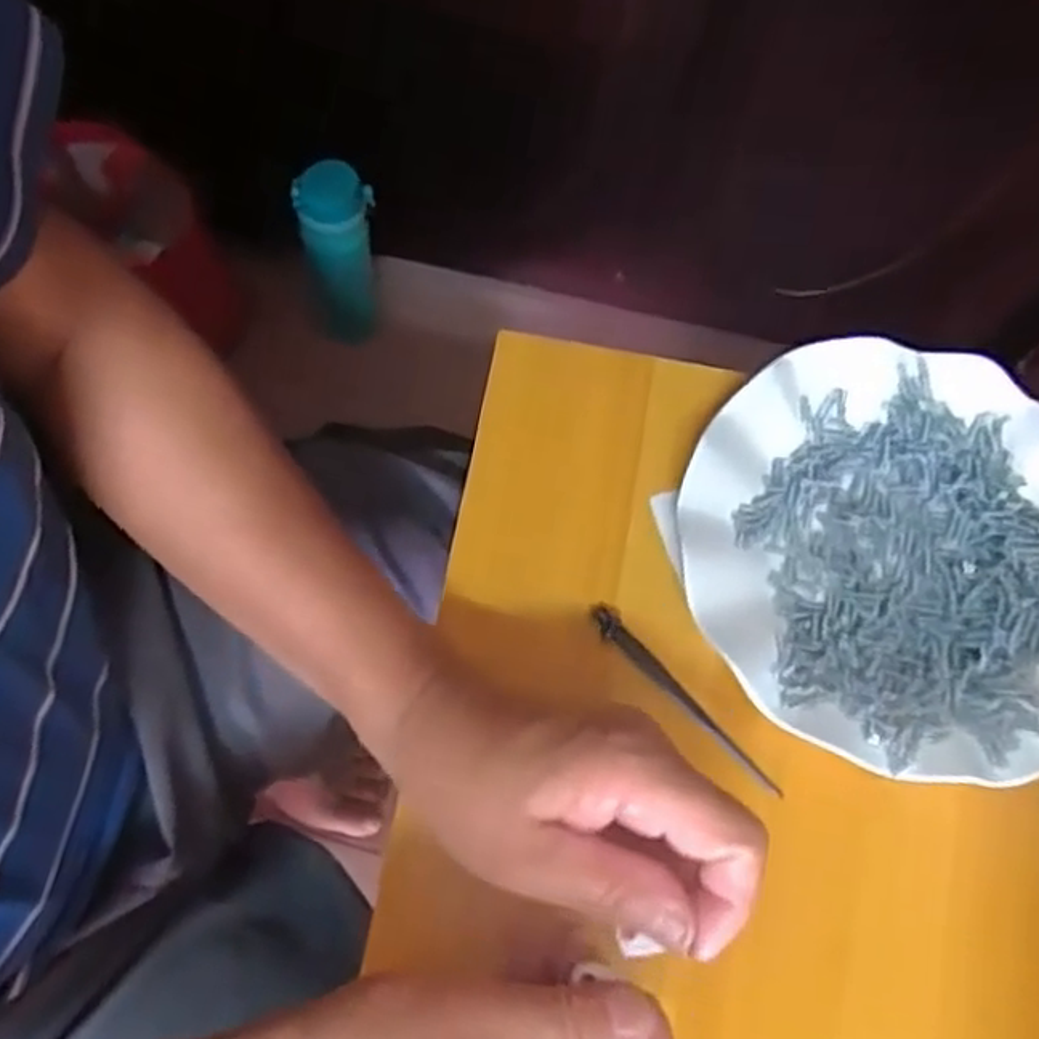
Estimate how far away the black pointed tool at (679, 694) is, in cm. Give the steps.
Edges: (591, 607), (781, 797)
True span parallel to the image plane ≈ 11.4 cm
Span in the image = √((781 − 591)² + (797 − 607)²) = 269 px
Focal length ≈ 970 px
Depth = focal length × true span ÷ span in the image = 970 × 11.4 ÷ 269 = 41.1 cm
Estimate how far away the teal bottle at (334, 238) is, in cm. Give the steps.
Edges: (322, 159), (365, 338)
True span parallel to the image plane ≈ 17.6 cm
Span in the image = √((365 − 322)² + (338 − 159)²) = 184 px
Depth = focal length × true span ÷ span in the image = 970 × 17.6 ÷ 184 = 92.8 cm
